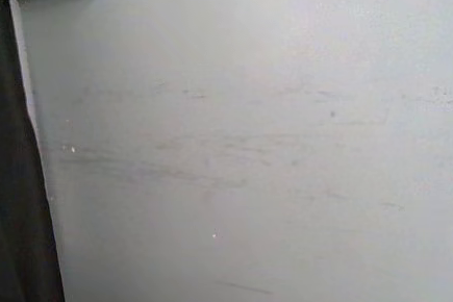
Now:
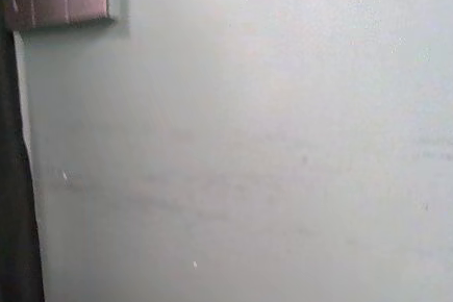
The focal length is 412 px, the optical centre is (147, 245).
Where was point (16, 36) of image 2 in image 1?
[11, 2]
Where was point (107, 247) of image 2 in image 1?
[122, 223]
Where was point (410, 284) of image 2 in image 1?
out of view
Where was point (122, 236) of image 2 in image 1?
[136, 211]
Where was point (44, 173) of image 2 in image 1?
[52, 149]
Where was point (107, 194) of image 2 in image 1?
[118, 166]
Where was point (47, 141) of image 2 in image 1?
[52, 114]
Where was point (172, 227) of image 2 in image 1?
[188, 198]
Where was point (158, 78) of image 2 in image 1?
[165, 35]
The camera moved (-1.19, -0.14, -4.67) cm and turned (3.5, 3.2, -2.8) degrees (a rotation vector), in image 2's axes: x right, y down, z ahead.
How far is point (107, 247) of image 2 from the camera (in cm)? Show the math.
Same point in image 1: (122, 223)
Lens distortion: small
Without the rotation = (122, 223) rotated by (-3.5, -3.2, 2.8) degrees = (99, 246)
Parallax in x = 99 - 107 = -8 px, too small to triangulate
Depth ≈ 89.9 cm
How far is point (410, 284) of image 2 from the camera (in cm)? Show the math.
Same point in image 1: out of view, so can't triangulate
Depth ≈ 60.3 cm
